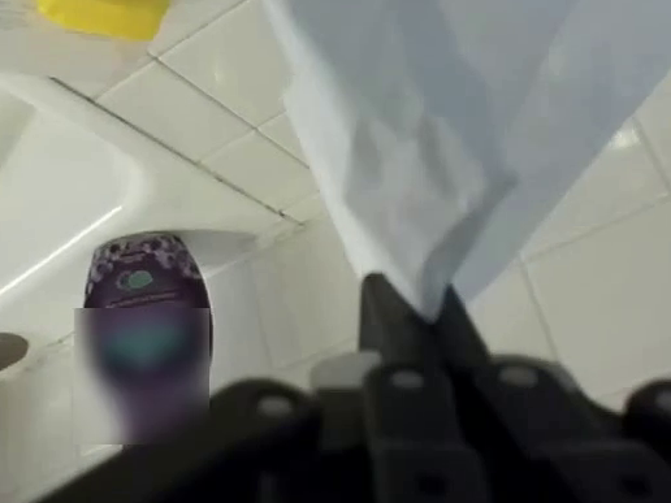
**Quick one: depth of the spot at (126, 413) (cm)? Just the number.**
70.5

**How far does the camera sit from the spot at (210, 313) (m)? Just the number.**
0.771

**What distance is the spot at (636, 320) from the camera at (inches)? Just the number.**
25.6

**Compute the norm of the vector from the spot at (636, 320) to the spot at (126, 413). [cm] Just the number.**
36.5

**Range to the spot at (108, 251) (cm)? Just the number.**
76.9

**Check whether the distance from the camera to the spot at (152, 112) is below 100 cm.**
yep

